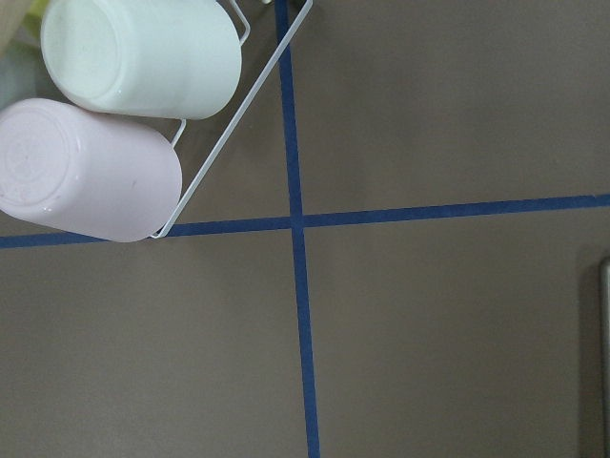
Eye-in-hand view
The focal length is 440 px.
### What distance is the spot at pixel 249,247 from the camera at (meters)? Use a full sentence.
The camera is separated from the spot at pixel 249,247 by 0.363 meters.

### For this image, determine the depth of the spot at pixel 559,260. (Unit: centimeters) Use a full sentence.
The spot at pixel 559,260 appears at a camera distance of 35.1 centimeters.

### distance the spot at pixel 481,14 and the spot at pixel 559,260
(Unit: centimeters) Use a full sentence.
A straight line from the spot at pixel 481,14 to the spot at pixel 559,260 would be 20.2 centimeters long.

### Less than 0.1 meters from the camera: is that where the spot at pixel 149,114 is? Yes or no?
No

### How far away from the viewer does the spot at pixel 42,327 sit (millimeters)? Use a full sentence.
From the viewpoint of this photo, the spot at pixel 42,327 is 375 millimeters away.

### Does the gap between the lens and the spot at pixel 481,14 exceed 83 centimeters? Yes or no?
No

